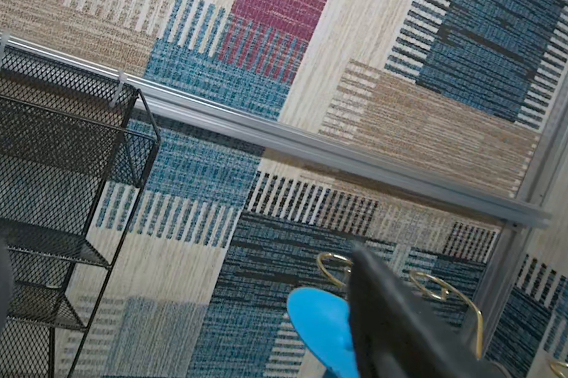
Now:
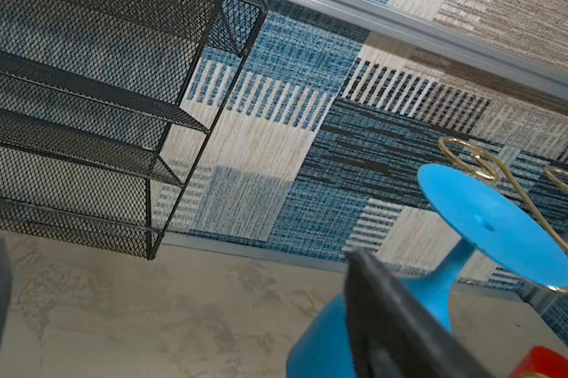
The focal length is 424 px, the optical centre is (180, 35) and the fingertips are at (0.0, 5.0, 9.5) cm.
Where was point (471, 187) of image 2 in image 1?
[335, 307]
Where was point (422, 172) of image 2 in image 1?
[295, 296]
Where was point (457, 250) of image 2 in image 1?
[326, 376]
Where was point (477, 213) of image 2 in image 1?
[339, 334]
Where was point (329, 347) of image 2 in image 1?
out of view
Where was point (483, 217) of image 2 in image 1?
[344, 337]
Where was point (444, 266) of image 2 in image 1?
out of view
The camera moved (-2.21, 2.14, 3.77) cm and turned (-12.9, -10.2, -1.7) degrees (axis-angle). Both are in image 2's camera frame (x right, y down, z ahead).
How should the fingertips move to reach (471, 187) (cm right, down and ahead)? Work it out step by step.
Match in image 1: (335, 307)
Lens distortion: small
Corrected for the turn = (335, 307) rotated by (12.9, 10.2, 1.7) degrees = (397, 208)
Parallax in x = 397 - 471 = -74 px
Pixels from centre = 397 - 180 = 217 px
Depth = (focal length * move right - pixels from centre * move ahead) / parallax = (424 * (-2.21) - 217 * 3.77) / (-74) = (-937.04 - 818.09) / (-74) = -1755.13 / (-74) = 23.7 cm
Right of the camera ≈ 16.3 cm
Down from the camera ≈ 8.0 cm
From the fingertips = (right, down, depth) - fingertips = (16.3, 8.0, 23.7) - (0.0, 5.0, 9.5) = (16.3, 3.0, 14.2) cm
Between the fingers? no
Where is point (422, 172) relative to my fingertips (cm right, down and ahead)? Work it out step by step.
Match in image 1: (295, 296)
Lens distortion: small
Corrected for the turn = (295, 296) rotated by (12.9, 10.2, 1.7) degrees = (358, 194)
Parallax in x = 358 - 422 = -64 px
Pixels from centre = 358 - 180 = 178 px
Depth = (focal length * move right - pixels from centre * move ahead) / parallax = (424 * (-2.21) - 178 * 3.77) / (-64) = (-937.04 - 671.06) / (-64) = -1608.1 / (-64) = 25.1 cm
Right of the camera ≈ 14.4 cm
Down from the camera ≈ 7.7 cm
From the fingertips = (right, down, depth) - fingertips = (14.4, 7.7, 25.1) - (0.0, 5.0, 9.5) = (14.4, 2.7, 15.6) cm
Between the fingers? no
